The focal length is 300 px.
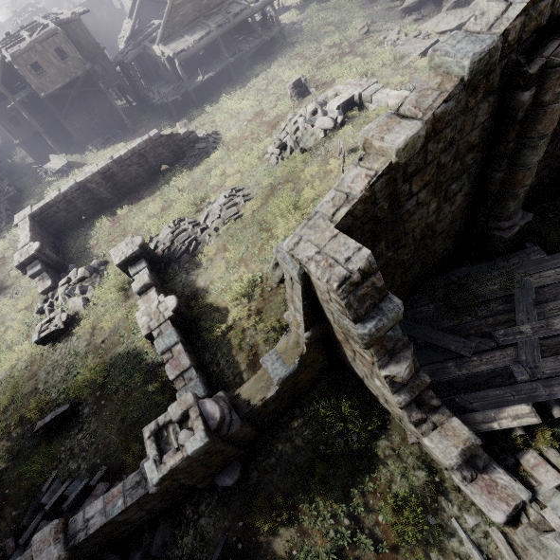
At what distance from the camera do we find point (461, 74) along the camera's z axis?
4501 millimetres

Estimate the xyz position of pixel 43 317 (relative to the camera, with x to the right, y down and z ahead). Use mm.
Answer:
(-12197, 1949, 15295)

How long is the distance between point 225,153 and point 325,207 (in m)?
17.9

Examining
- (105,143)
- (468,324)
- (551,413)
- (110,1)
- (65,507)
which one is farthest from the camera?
(110,1)

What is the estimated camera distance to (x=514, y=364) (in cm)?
665

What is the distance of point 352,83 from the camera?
16.1 meters

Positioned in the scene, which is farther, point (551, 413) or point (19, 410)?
point (19, 410)

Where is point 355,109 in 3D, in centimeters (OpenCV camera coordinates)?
(386, -874, 1564)

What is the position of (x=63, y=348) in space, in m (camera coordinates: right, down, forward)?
(-9.71, 3.06, 13.37)

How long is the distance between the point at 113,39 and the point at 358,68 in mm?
58370

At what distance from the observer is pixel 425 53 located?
19.2 m

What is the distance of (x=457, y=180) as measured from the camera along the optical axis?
20.3 feet

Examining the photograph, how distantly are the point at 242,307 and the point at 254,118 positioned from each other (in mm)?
16746

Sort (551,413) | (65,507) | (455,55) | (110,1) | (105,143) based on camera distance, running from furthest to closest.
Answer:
(110,1) → (105,143) → (65,507) → (551,413) → (455,55)

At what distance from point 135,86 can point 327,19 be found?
20.9 metres

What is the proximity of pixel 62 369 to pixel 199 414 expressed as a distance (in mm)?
9657

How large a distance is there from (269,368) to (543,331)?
605 centimetres

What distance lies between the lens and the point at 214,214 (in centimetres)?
1571

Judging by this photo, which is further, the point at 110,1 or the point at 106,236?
the point at 110,1

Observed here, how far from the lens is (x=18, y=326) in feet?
50.3

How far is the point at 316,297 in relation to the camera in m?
5.50

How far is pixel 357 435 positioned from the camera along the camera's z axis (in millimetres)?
7406
